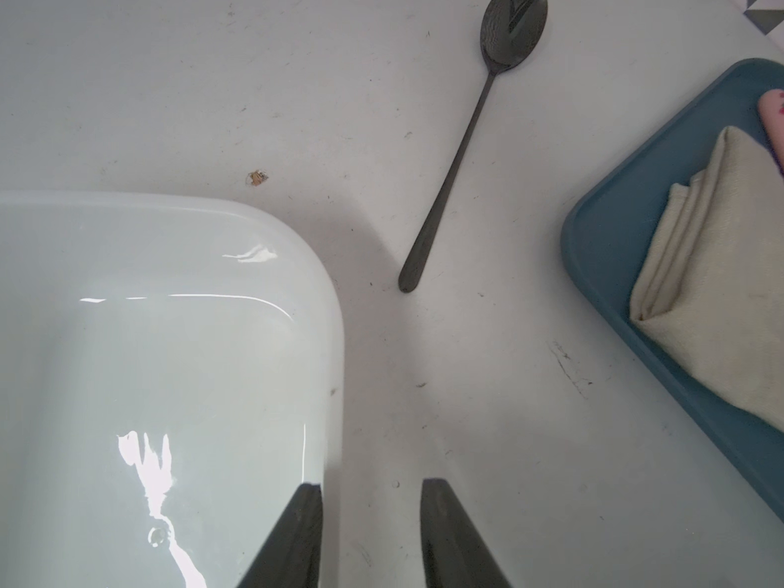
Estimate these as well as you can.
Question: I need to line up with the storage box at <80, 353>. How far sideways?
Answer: Left by 0.125 meters.

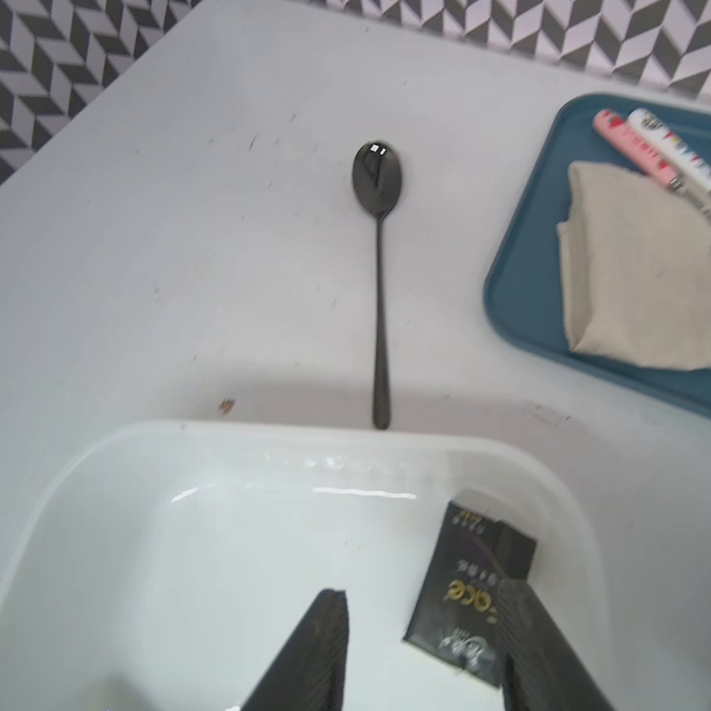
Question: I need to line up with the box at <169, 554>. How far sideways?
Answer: Left by 0.128 meters.

